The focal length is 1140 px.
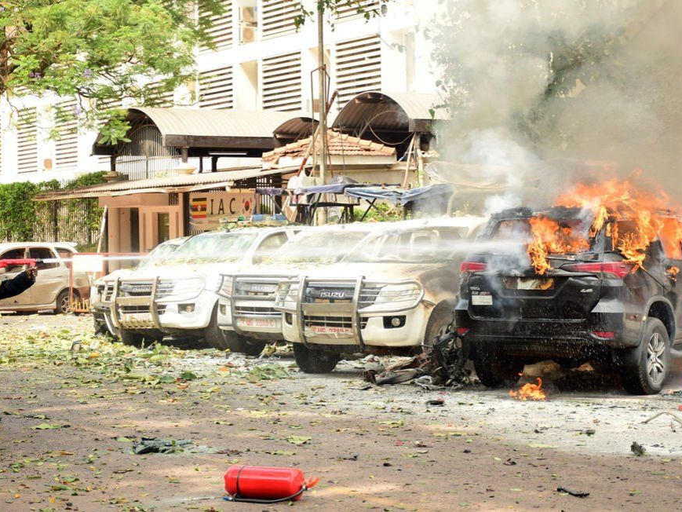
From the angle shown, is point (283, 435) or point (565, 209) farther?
point (565, 209)

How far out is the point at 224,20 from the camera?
3.55 metres

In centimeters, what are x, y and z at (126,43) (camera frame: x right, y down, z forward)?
(-459, -455, 2442)

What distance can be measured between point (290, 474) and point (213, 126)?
23.5 meters

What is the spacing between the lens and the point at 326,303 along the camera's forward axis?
12.8 meters

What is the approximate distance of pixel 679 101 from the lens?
14511 millimetres

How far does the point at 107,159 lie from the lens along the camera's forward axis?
124 ft

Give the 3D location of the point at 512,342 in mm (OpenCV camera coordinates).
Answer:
(1626, 824, 10863)

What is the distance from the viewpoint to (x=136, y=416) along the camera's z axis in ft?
33.6

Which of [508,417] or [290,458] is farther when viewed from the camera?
[508,417]

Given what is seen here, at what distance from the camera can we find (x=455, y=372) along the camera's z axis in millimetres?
11756

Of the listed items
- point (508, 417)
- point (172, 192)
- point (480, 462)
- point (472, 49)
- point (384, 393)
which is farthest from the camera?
point (172, 192)

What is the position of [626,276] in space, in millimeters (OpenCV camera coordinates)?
(2626, 184, 10523)

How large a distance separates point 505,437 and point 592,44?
23.6ft

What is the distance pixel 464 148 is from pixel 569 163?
109 inches

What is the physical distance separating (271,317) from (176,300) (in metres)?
2.45

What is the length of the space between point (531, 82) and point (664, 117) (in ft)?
5.69

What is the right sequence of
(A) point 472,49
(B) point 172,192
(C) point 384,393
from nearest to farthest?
(C) point 384,393, (A) point 472,49, (B) point 172,192

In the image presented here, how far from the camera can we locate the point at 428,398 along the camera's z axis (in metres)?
11.2

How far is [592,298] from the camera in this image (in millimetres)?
10472

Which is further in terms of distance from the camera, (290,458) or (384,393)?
(384,393)

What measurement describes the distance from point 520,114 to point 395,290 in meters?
3.88

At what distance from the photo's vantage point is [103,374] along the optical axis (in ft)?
45.3
